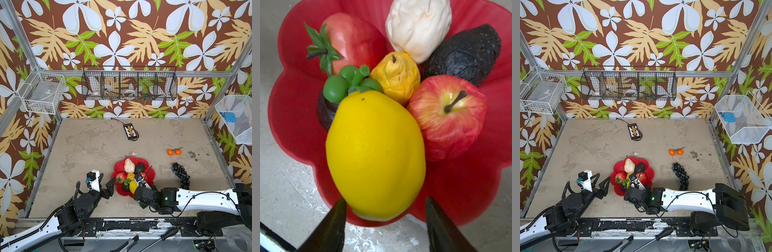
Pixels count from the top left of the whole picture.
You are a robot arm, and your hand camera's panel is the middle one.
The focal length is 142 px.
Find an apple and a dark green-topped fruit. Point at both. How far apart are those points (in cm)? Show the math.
Apple: at (449, 115), depth ≈ 10.5 cm
Dark green-topped fruit: at (336, 87), depth ≈ 11.4 cm
Gap in the image plane ≈ 8.9 cm
Depth gap = 11.4 - 10.5 = 0.9 cm
Distance = √(gap in the image plane² + depth gap²) = √(8.9² + 0.9²) = 8.9 cm
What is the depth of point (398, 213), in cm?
8.8
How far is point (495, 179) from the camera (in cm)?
11.9
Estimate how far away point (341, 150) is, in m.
0.08
